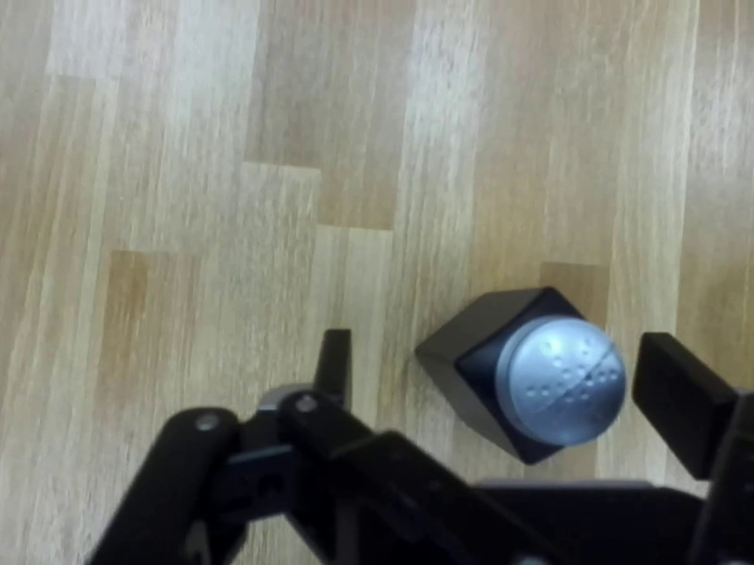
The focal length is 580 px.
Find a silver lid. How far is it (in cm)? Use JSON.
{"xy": [561, 369], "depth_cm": 12.9}
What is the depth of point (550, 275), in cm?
21.0
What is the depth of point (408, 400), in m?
0.202
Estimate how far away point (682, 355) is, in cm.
14.1
